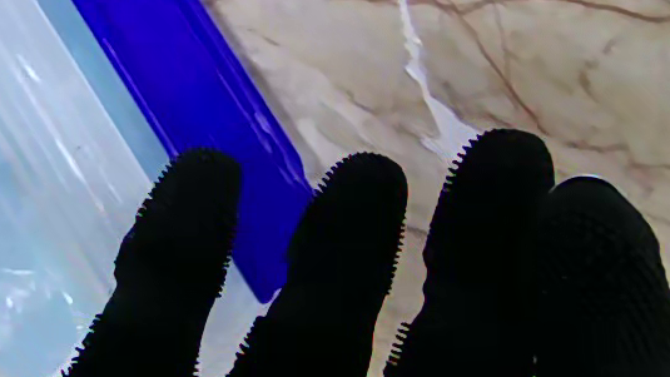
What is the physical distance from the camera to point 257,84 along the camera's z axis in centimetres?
20.3

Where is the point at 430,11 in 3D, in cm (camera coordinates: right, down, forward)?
(2.2, -4.2, 16.8)

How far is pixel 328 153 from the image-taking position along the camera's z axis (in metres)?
0.20

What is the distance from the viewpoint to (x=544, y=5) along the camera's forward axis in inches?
6.12

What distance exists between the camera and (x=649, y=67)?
15.0 centimetres

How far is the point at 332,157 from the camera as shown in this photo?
0.20 m

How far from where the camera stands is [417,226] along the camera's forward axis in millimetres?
194

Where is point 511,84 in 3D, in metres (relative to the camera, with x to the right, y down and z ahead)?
(0.039, -0.024, 0.166)

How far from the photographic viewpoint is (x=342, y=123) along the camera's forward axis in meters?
0.19

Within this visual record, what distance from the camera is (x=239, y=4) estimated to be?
0.20 metres

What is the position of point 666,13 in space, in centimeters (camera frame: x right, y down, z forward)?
(6.2, -3.4, 14.5)

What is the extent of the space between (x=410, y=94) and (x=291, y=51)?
0.121ft

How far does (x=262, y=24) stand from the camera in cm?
19.5
